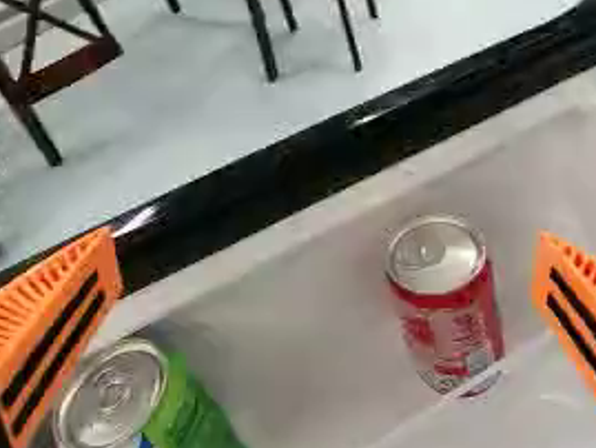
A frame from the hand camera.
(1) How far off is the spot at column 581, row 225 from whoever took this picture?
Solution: Close to 35.3 centimetres.
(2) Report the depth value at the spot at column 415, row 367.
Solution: The spot at column 415, row 367 sits about 33.9 centimetres away.
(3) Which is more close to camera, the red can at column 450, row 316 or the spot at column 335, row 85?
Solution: Pretty sure it's the red can at column 450, row 316.
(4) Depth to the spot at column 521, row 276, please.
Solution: Approximately 36.8 centimetres.
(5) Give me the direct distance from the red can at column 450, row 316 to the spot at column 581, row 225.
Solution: Just about 14.4 centimetres.
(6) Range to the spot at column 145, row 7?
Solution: Looks like 306.7 centimetres.
